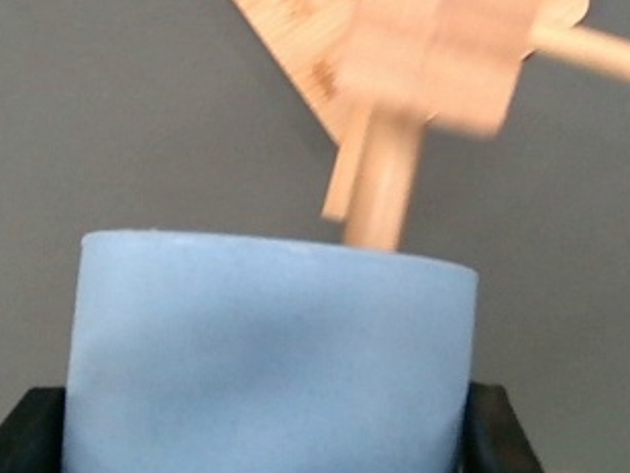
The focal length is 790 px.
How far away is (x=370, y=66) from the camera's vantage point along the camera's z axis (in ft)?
0.36

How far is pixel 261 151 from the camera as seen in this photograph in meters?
0.47

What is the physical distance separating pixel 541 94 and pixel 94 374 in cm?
36.9

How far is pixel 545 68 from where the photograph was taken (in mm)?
441

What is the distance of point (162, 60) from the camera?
450 mm

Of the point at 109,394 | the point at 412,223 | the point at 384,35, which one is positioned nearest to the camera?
the point at 384,35

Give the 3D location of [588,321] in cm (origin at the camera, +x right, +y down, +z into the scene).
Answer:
(16.6, 5.1, 49.2)

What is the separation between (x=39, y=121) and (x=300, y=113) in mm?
158

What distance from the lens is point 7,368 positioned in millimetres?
525

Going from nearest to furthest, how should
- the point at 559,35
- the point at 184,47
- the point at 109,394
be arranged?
1. the point at 109,394
2. the point at 559,35
3. the point at 184,47

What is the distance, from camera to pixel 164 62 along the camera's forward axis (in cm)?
45.1

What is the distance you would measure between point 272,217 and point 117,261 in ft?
1.15

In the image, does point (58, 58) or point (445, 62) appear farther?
point (58, 58)

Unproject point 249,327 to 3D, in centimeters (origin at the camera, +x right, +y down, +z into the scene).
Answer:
(-1.0, 1.3, 12.0)

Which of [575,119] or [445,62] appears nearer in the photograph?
[445,62]

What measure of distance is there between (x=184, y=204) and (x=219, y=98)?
0.07m

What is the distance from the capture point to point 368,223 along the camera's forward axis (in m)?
0.15

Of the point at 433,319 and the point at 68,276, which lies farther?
the point at 68,276

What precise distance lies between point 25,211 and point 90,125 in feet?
0.23

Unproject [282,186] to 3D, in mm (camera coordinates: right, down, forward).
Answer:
(-20, -31, 473)

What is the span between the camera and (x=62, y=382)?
1.726 feet

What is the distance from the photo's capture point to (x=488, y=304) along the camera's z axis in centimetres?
49.2

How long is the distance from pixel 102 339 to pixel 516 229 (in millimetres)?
377
